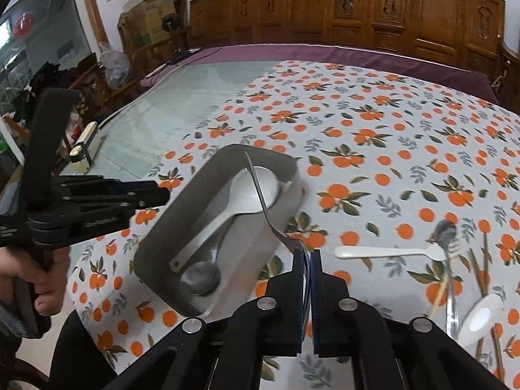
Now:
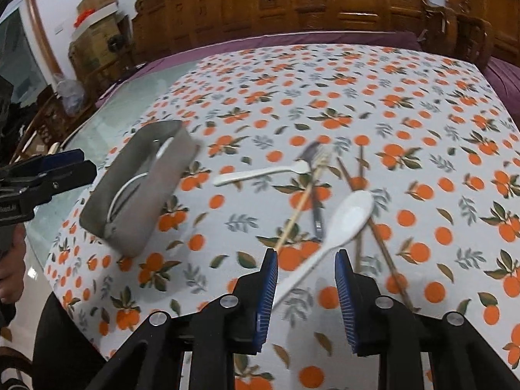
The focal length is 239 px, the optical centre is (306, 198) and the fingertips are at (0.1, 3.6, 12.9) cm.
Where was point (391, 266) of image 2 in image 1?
[499, 362]
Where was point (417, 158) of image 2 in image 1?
out of view
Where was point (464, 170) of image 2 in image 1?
out of view
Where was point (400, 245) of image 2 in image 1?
[506, 343]
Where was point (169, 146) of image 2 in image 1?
[281, 197]
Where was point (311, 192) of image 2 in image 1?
[447, 286]
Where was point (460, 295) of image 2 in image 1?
out of view
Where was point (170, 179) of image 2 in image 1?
[272, 232]
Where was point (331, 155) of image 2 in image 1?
[461, 242]
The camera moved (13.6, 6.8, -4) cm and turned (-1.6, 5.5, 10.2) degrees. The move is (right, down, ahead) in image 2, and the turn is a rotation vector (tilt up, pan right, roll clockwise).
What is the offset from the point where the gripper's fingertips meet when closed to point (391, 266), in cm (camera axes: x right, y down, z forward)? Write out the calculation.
In image 1: (499, 362)
Lens distortion: too large to triangulate
Depth by eye ≈ 20.6 cm
Right of the camera ≈ 7.9 cm
Down from the camera ≈ 6.4 cm
Offset = (right, down, depth) - fingertips = (7.9, 6.4, 20.6) - (0.1, 3.6, 12.9) = (7.8, 2.8, 7.7) cm
Between the fingers? no
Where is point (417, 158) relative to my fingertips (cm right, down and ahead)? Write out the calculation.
In image 1: out of view, so can't triangulate
Depth by eye ≈ 27.9 cm
Right of the camera ≈ 14.3 cm
Down from the camera ≈ -5.2 cm
Offset = (right, down, depth) - fingertips = (14.3, -5.2, 27.9) - (0.1, 3.6, 12.9) = (14.2, -8.8, 15.0) cm
Between the fingers? no
